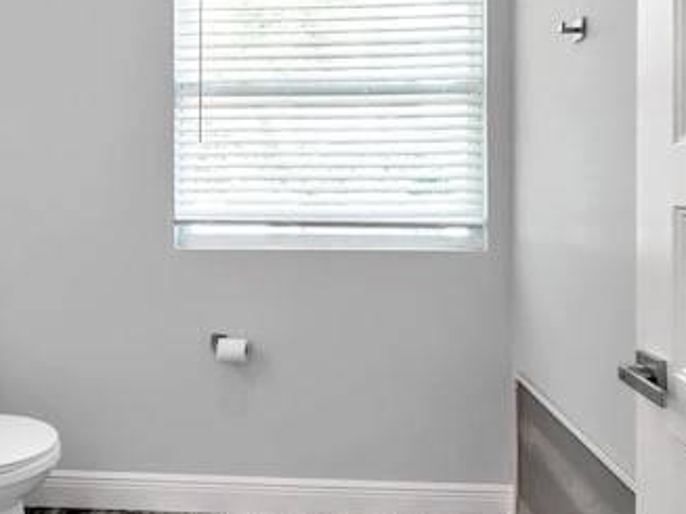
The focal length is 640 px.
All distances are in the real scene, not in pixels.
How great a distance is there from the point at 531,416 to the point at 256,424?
931 mm

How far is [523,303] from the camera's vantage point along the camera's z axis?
2158mm

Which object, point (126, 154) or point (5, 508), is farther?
point (126, 154)

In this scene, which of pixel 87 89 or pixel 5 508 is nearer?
pixel 5 508

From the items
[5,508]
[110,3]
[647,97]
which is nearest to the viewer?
[647,97]

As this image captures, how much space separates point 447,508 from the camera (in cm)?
237

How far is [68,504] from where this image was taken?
2372mm

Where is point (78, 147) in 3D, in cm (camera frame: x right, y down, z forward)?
(-96, -40, 224)

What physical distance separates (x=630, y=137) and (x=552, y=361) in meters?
0.76

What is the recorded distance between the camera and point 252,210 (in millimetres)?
2280

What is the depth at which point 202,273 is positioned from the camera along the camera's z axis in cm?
229

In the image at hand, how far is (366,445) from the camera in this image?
237 cm

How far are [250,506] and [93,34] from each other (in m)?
1.78

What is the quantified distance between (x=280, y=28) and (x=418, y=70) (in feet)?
1.68

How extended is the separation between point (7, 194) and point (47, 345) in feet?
1.87

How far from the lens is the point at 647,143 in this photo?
1014mm

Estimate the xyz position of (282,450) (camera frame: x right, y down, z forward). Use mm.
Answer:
(-224, 676, 2365)

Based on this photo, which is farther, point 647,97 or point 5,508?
point 5,508

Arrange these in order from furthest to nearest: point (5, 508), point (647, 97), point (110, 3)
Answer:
point (110, 3) > point (5, 508) > point (647, 97)

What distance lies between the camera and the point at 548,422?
196 centimetres

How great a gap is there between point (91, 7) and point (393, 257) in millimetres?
1405

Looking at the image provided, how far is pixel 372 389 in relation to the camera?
7.69ft

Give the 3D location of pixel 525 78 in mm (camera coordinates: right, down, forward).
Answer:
(582, -577, 2058)
